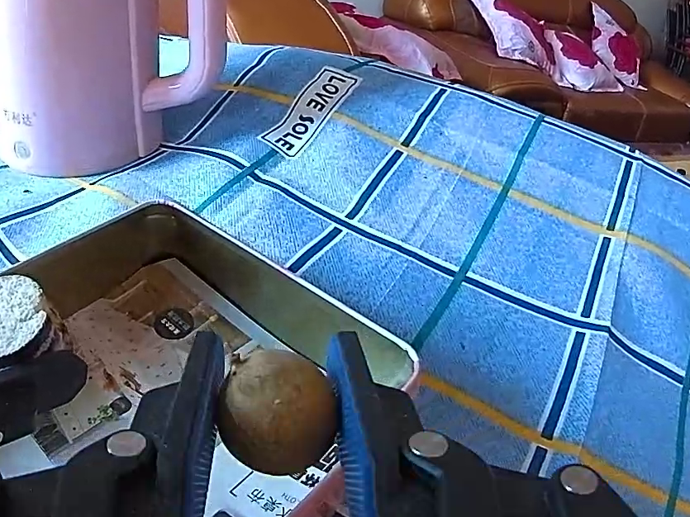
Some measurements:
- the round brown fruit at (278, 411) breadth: 25 millimetres.
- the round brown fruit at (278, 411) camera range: 94 millimetres.
